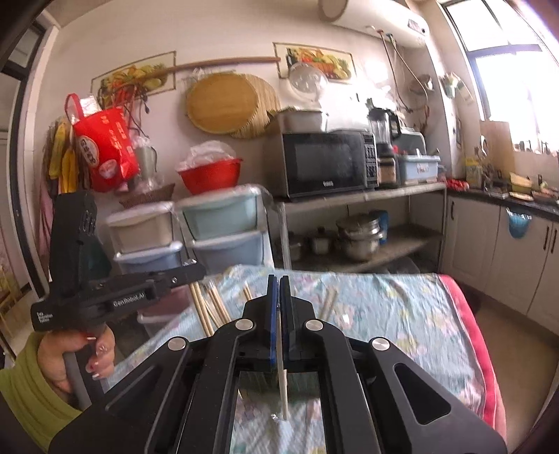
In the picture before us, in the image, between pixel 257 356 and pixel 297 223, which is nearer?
pixel 257 356

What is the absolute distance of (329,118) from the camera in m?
1.168

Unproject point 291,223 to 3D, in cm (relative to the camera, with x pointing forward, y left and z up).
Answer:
(123.6, -7.9, 3.4)

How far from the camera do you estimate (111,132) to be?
2.263ft

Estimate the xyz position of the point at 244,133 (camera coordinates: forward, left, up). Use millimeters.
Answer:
(1045, 174, 504)

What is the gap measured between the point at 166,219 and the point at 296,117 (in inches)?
25.92

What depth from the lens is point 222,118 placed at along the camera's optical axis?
976 millimetres

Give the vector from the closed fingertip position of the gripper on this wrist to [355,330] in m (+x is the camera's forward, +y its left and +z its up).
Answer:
(0.296, -0.175, -0.192)

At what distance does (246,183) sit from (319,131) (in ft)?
1.593

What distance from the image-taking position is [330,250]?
117.1 centimetres

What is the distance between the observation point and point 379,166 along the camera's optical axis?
95.2 cm

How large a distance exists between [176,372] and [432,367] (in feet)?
1.450

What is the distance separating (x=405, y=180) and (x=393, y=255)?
17.00 inches

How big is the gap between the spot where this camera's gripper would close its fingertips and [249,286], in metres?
0.579

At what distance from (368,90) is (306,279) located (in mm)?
1375

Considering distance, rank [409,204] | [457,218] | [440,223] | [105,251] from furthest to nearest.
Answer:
[409,204], [440,223], [457,218], [105,251]

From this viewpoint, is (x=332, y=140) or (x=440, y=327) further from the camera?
(x=332, y=140)

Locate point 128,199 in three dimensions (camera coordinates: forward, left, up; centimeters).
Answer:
(73.7, 62.5, 12.4)

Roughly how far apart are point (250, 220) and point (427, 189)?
1.039 m

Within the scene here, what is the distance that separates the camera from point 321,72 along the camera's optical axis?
1016mm

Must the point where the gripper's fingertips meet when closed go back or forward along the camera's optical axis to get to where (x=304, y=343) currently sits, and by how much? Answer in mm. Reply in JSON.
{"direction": "back", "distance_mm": 57}

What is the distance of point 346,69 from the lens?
3.675 feet

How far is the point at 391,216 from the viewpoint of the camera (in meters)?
1.457

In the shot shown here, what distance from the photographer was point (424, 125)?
4.176ft

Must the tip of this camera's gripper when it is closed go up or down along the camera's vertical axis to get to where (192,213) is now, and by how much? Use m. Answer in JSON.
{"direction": "up", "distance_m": 0.099}

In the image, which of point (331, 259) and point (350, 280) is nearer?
point (350, 280)

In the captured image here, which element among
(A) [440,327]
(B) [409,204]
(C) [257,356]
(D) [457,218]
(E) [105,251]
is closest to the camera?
(C) [257,356]
